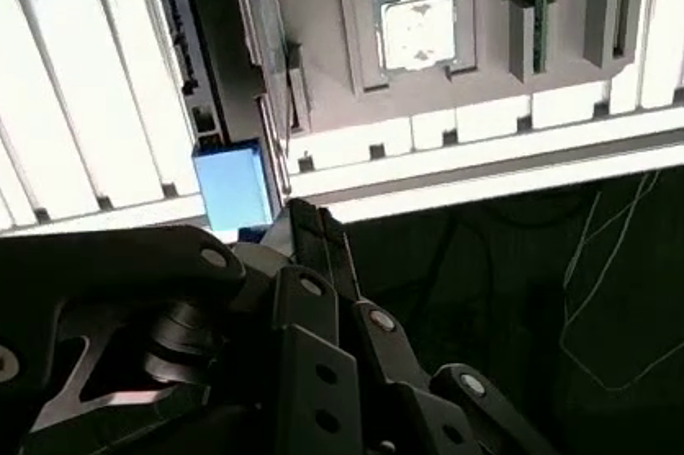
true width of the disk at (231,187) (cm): 2
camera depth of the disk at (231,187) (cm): 20
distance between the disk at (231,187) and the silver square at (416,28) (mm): 160
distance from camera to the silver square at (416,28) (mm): 300
